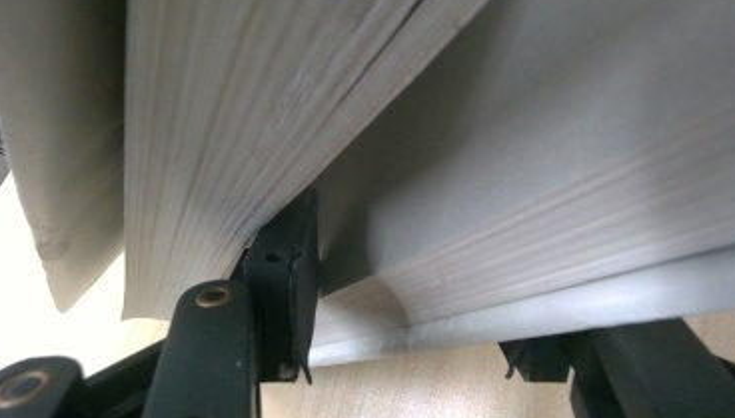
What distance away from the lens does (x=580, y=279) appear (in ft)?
0.201

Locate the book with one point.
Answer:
(532, 157)

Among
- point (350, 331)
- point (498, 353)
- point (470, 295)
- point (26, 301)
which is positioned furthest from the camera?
point (26, 301)

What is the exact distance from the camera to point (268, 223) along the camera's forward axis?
0.278 feet

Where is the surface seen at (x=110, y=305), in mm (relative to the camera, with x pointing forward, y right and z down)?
(246, -148, 55)

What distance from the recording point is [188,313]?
0.218ft

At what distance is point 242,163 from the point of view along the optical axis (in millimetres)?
73

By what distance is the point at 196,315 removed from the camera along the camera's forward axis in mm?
66

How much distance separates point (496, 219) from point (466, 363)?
0.112 meters

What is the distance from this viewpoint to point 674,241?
2.02 inches

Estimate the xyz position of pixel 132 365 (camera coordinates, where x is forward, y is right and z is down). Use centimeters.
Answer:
(6.3, -3.5, 2.3)

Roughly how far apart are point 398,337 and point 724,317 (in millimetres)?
105

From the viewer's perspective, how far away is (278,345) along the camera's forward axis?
0.072m

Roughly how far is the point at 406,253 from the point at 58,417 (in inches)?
2.09

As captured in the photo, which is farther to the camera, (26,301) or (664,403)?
(26,301)

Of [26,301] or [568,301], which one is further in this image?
[26,301]

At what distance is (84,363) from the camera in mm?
234

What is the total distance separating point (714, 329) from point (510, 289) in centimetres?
10.0
